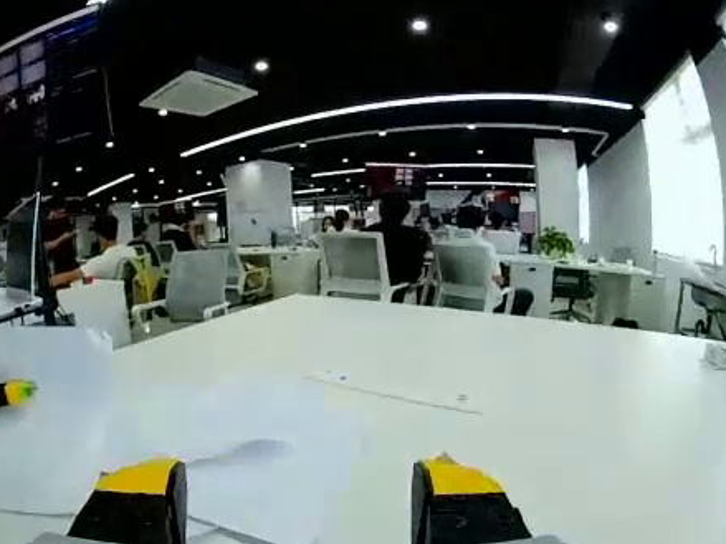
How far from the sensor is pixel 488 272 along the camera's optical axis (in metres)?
2.338

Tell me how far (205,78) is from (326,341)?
3.005m

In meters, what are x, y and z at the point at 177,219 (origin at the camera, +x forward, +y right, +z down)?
(4.605, -2.697, -0.848)

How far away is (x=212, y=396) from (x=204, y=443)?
0.133 m

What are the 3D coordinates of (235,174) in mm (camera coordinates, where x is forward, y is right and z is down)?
(5273, -2013, -1641)

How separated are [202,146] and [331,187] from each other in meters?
2.253

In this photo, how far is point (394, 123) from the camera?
530.9cm

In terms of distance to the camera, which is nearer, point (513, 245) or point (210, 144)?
point (513, 245)

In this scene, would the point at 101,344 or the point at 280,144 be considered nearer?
the point at 101,344

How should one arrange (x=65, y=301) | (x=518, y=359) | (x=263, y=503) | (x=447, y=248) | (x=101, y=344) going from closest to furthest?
(x=263, y=503) → (x=101, y=344) → (x=518, y=359) → (x=65, y=301) → (x=447, y=248)

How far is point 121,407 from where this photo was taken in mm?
397

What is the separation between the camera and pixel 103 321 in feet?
5.769

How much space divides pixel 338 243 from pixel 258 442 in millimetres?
1741

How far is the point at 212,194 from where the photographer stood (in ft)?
17.375

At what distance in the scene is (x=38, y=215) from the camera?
1.653 feet

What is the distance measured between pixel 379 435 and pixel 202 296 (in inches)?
78.82

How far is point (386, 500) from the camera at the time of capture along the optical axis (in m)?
0.276

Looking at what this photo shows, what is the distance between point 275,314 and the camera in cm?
97.6

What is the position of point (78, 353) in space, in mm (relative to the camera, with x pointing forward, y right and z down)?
(338, -372, 101)

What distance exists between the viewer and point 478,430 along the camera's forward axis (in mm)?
396

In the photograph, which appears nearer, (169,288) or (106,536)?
(106,536)

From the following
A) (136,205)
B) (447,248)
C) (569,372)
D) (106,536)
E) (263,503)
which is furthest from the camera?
(136,205)

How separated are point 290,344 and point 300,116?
4.495 m
